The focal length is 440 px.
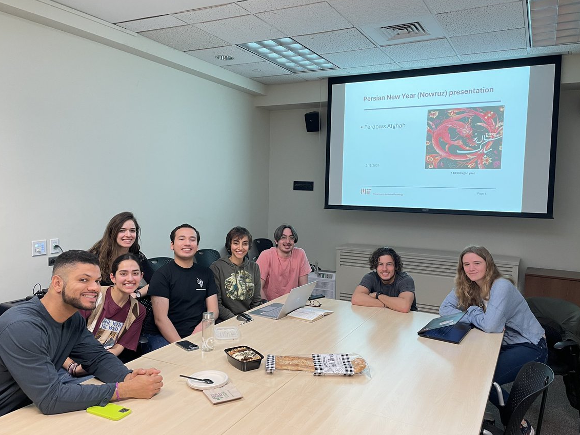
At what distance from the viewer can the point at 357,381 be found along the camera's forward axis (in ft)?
6.53

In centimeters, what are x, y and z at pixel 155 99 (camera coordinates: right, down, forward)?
(-135, -117, 440)

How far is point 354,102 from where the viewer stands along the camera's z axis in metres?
5.45

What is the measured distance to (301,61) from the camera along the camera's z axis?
481cm

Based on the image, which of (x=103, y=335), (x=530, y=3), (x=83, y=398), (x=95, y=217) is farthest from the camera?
(x=95, y=217)

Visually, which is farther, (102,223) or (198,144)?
(198,144)

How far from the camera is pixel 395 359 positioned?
2.27 meters

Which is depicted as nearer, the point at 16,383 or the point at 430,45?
the point at 16,383

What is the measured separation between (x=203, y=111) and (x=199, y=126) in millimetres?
205

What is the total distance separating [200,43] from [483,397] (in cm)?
375

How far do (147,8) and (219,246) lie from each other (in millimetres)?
2895

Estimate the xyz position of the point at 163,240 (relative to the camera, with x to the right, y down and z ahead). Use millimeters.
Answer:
(-1309, 242, 4577)

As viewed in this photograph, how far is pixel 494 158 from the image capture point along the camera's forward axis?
190 inches

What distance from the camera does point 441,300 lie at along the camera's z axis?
5131 millimetres

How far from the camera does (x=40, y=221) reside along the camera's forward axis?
11.2 feet

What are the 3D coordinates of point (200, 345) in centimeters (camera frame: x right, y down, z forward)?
(-48, 69, 236)

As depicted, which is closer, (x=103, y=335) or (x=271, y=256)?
(x=103, y=335)

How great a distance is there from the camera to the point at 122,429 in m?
1.53

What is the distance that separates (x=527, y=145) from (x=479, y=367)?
128 inches

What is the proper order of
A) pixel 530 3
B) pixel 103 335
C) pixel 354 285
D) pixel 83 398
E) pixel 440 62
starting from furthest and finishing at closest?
pixel 354 285 → pixel 440 62 → pixel 530 3 → pixel 103 335 → pixel 83 398

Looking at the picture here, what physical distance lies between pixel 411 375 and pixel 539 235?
3.68 metres

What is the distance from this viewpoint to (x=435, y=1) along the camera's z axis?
318cm

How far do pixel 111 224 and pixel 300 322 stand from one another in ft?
5.38
